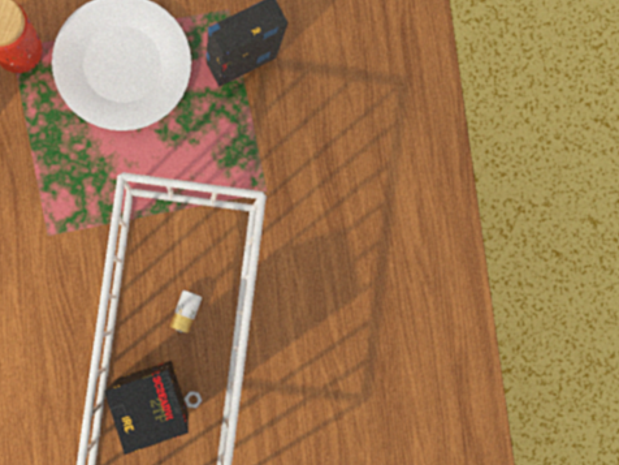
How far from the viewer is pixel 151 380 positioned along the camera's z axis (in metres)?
1.10

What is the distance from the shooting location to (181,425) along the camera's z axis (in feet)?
3.62

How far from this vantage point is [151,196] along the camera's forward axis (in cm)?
129.9

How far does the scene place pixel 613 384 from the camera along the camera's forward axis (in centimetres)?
201.7

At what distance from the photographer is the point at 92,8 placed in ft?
4.28

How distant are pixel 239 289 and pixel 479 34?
0.97 m

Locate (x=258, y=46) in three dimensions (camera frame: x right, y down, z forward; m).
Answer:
(-0.062, -0.226, 1.209)

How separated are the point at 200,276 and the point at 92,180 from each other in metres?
0.19

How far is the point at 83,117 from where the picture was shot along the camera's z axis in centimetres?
129.1

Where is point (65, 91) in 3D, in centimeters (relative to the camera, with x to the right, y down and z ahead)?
(-31.8, -18.4, 129.1)

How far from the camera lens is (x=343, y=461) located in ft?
4.31

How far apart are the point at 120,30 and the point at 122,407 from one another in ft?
1.68

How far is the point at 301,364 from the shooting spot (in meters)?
1.32

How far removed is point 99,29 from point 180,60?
0.12 m

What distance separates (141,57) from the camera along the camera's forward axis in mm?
1316

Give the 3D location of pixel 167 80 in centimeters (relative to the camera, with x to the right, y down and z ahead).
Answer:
(-18.8, -20.1, 131.3)
